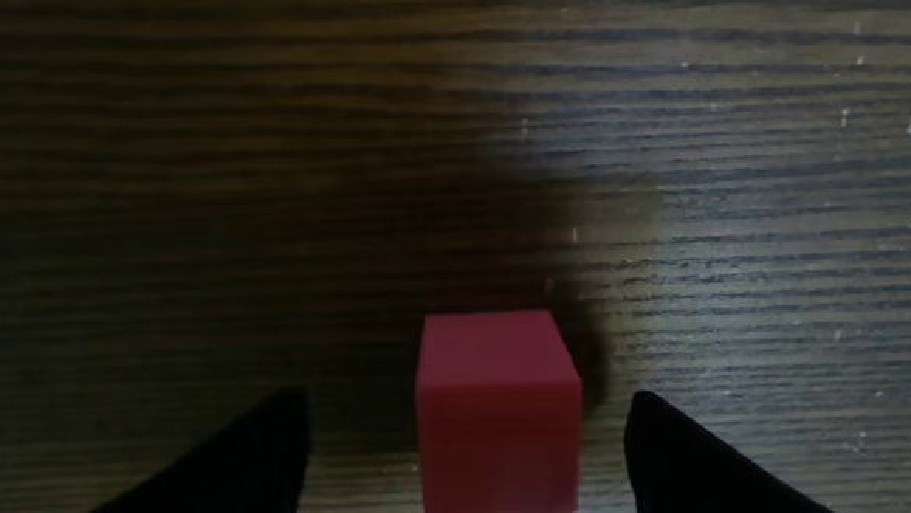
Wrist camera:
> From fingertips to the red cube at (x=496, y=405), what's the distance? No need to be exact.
About 1 in
